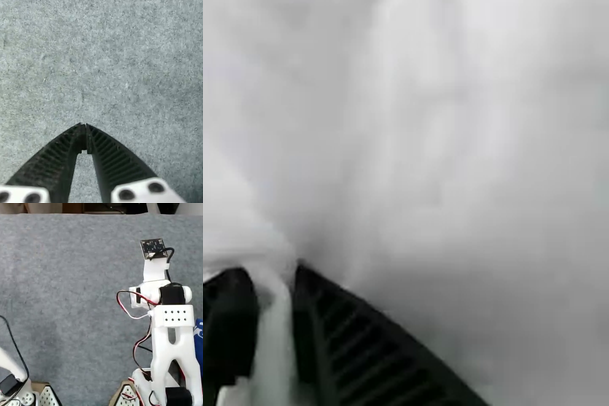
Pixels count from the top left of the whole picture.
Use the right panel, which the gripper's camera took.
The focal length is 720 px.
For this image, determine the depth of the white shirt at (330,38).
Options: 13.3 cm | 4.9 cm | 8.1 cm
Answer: 13.3 cm
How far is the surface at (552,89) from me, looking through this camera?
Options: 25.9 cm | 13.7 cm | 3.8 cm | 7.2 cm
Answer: 13.7 cm
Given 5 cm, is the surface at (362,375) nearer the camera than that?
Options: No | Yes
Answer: No
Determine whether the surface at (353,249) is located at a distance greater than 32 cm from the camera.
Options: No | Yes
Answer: No
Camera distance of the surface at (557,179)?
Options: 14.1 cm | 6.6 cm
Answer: 14.1 cm
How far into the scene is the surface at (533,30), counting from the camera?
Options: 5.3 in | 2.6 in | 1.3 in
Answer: 5.3 in
